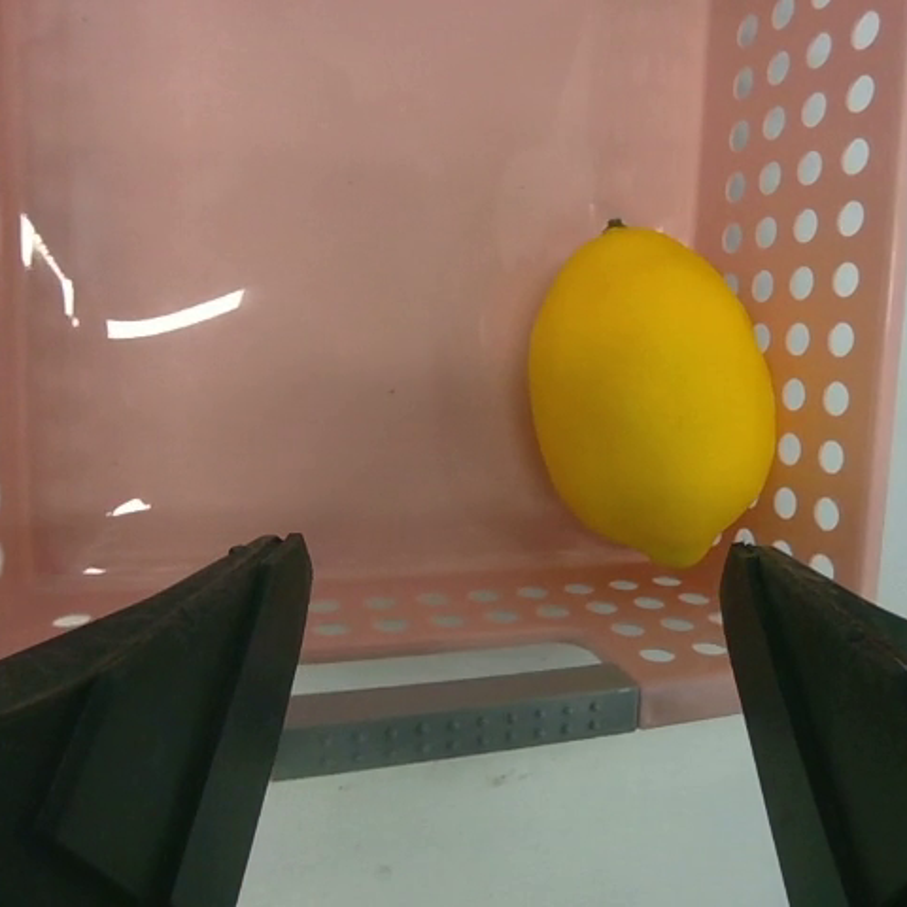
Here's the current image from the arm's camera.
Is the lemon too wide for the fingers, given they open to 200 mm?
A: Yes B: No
B: No
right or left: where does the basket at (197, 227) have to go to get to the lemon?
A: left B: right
B: right
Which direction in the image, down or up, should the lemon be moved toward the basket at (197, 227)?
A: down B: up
B: up
